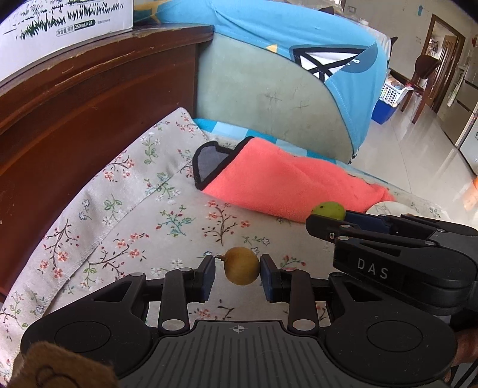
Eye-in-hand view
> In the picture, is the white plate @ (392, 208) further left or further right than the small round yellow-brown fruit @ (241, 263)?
right
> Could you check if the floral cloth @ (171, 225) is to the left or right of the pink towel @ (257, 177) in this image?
left
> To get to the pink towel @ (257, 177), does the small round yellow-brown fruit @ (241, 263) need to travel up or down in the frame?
up
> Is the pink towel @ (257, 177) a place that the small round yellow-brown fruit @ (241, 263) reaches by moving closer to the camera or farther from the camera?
farther
